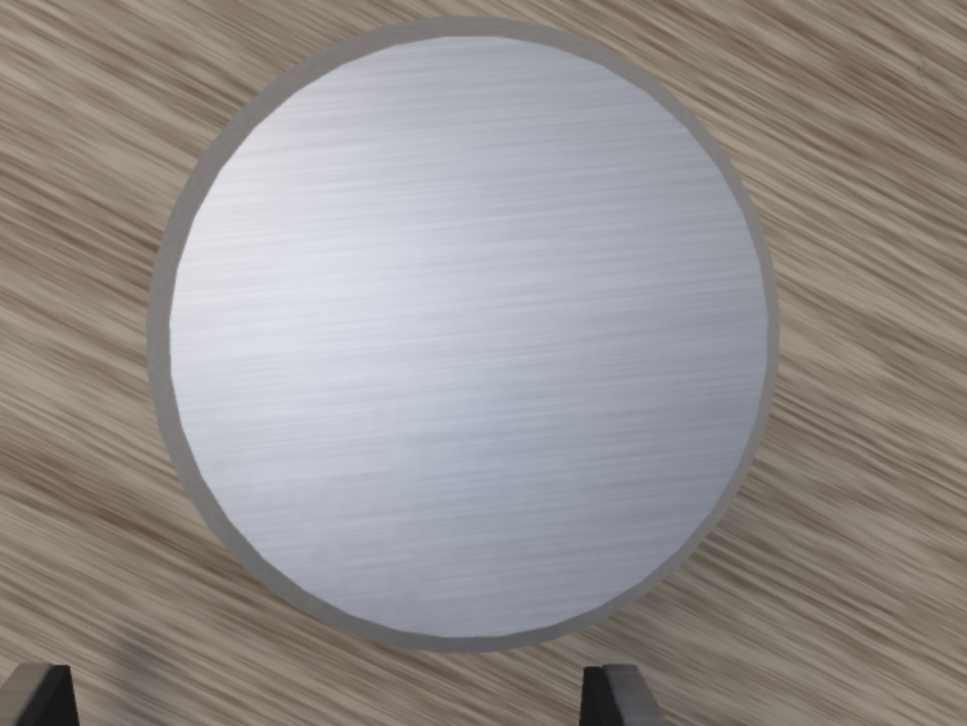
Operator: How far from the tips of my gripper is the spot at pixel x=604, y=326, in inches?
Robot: 2.6
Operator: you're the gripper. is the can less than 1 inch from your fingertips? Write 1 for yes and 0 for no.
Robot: 0
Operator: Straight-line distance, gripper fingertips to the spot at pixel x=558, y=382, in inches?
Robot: 2.2
